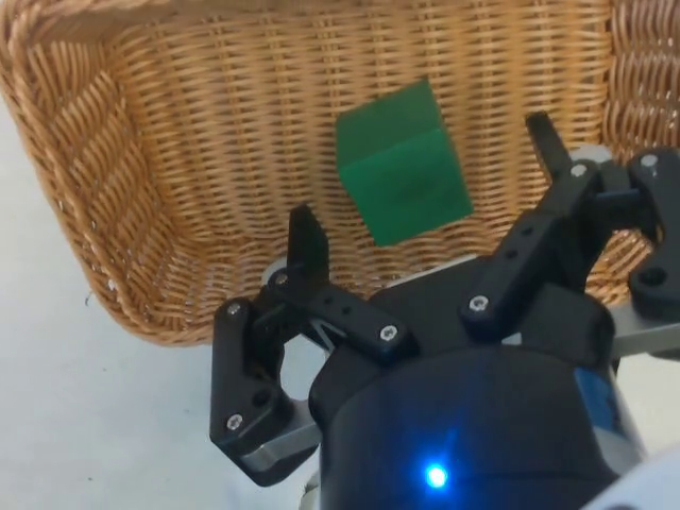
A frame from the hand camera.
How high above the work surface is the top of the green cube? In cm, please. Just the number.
6.3

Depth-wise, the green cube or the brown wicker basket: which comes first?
green cube

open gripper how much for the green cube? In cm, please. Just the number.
5.0

